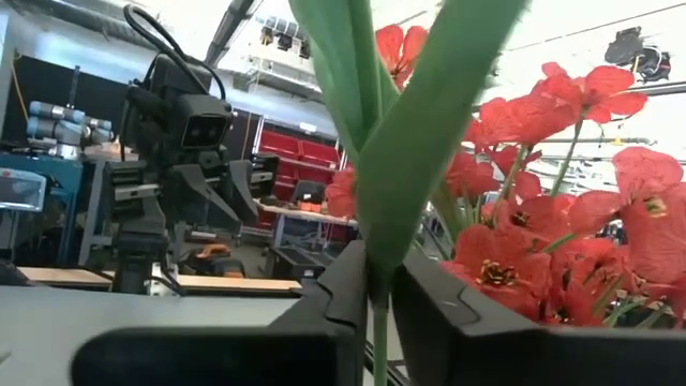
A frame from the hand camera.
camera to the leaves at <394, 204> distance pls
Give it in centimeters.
8.6 centimeters
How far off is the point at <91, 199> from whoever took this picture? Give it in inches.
95.7 inches
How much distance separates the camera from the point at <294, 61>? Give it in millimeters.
4446 millimeters
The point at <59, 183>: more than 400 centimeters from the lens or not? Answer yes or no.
no
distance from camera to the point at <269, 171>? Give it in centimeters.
42.9 centimeters
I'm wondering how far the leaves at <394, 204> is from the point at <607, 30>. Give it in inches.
171.3 inches
